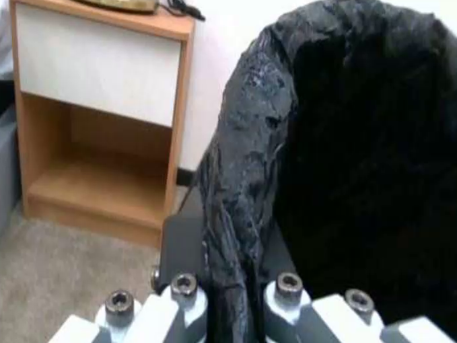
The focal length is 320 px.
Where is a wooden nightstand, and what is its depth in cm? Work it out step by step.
Location: (101, 74)
Opposite edges: (17, 106), (183, 125)
Span in pixels = sqrt((183 - 17)^2 + (125 - 106)^2) = 167 px
Actual span: about 40.4 cm
Depth = focal length * actual span / span in pixels = 320 * 40.4 / 167 = 77.4 cm
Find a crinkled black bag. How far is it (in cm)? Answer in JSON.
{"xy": [358, 133], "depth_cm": 18.2}
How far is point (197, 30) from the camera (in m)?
0.990
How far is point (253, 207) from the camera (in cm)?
9.9
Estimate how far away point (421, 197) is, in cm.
20.3
